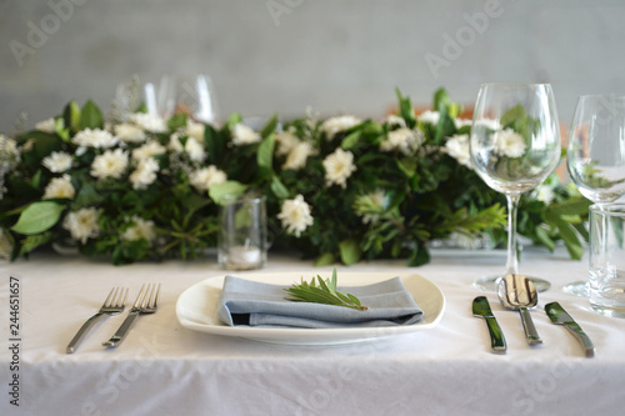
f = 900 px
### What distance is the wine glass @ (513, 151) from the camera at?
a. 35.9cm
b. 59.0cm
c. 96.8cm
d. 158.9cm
c. 96.8cm

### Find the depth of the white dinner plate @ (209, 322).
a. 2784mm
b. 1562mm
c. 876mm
c. 876mm

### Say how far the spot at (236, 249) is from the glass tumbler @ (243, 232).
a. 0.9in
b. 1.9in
a. 0.9in

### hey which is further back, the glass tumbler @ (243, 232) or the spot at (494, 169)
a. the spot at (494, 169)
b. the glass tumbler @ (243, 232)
b. the glass tumbler @ (243, 232)

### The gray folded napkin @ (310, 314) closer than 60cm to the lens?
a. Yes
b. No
b. No

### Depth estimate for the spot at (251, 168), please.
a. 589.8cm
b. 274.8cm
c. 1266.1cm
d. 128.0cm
d. 128.0cm

